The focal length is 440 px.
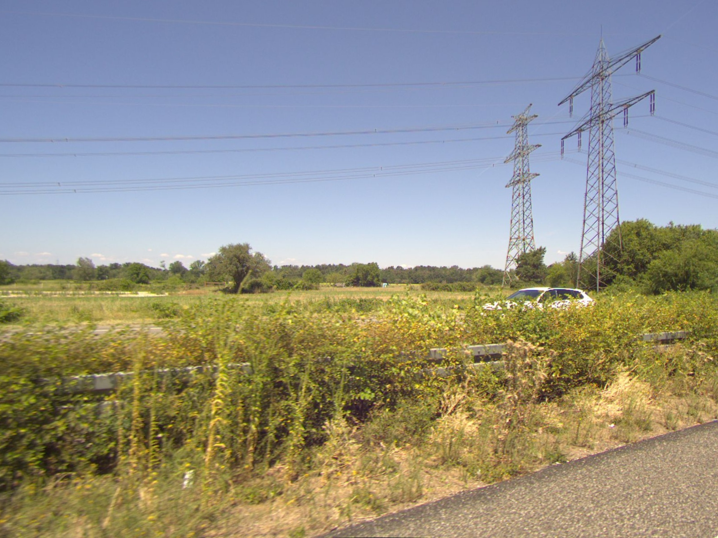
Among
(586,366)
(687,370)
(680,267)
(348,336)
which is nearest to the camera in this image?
(348,336)

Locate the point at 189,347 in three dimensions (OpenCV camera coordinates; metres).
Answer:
(-1.35, 0.60, 3.61)

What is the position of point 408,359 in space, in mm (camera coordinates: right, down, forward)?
(447, 789, 3962)

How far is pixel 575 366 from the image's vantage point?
17.7 feet

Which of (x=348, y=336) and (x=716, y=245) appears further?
(x=716, y=245)

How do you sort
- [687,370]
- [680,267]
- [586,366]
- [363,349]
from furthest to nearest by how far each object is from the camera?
[680,267] > [687,370] > [586,366] > [363,349]

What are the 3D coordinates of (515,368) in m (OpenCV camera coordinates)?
(1.66, 1.01, 4.58)

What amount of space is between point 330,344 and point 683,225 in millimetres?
85927

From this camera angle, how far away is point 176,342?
3732 millimetres

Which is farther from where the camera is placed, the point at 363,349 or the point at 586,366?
the point at 586,366

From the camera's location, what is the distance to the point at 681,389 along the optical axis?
5407 millimetres

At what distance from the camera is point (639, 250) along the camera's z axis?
6851 centimetres

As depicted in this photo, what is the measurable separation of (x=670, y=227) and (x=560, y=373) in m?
82.0

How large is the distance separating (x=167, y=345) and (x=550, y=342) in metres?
3.99

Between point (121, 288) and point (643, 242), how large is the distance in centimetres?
8878

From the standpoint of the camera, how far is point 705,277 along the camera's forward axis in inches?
2124

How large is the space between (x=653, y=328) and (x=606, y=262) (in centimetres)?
7790

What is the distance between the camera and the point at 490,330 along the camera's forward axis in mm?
4968

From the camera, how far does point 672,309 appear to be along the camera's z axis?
7.05 metres

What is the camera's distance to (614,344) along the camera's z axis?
18.8ft

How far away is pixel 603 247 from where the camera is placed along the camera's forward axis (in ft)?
245

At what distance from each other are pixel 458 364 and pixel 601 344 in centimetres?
222

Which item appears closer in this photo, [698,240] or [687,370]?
[687,370]
